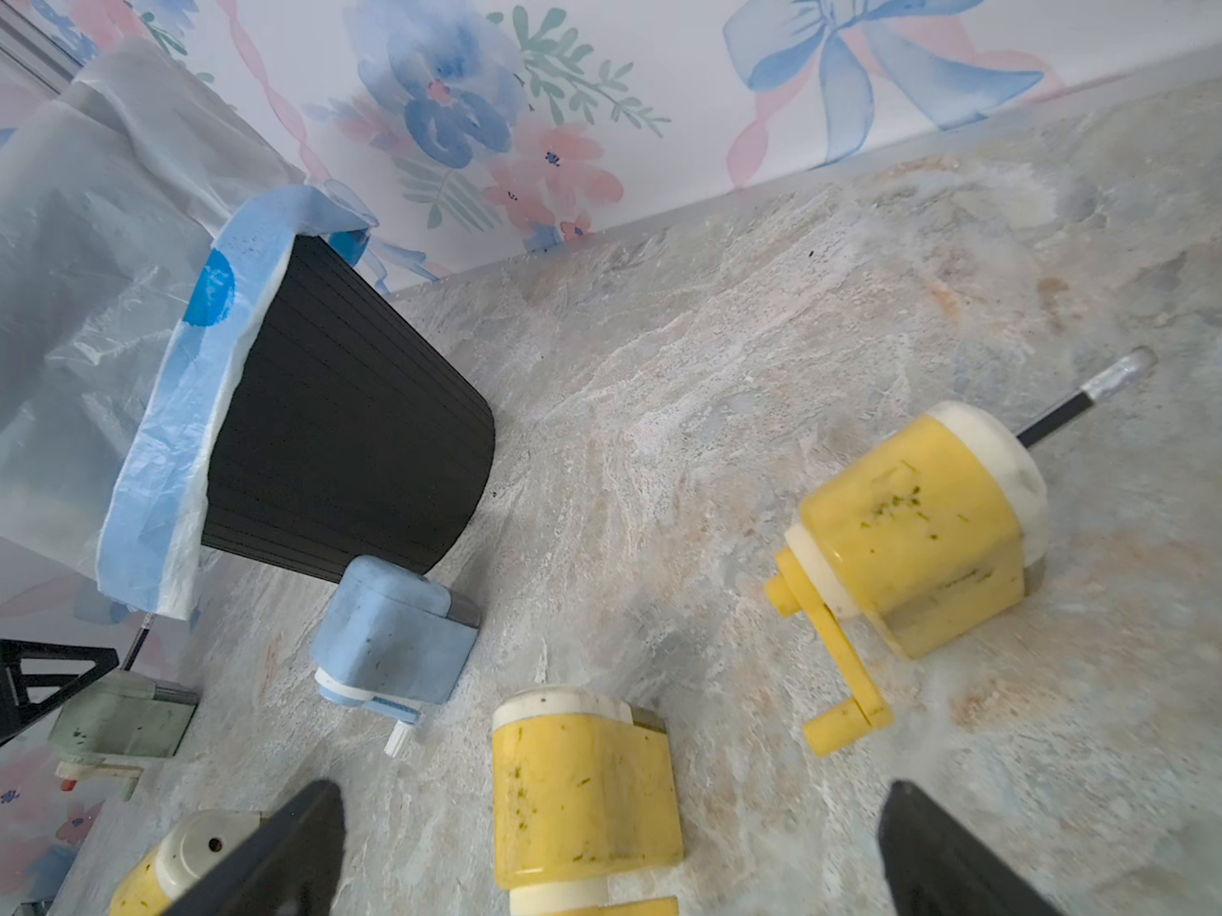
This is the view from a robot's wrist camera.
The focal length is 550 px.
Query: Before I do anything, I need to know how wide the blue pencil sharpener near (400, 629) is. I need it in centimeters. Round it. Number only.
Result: 9
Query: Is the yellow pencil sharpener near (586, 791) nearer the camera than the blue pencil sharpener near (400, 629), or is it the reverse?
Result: yellow pencil sharpener
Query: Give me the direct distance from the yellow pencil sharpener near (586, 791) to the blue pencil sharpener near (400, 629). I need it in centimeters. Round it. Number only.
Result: 16
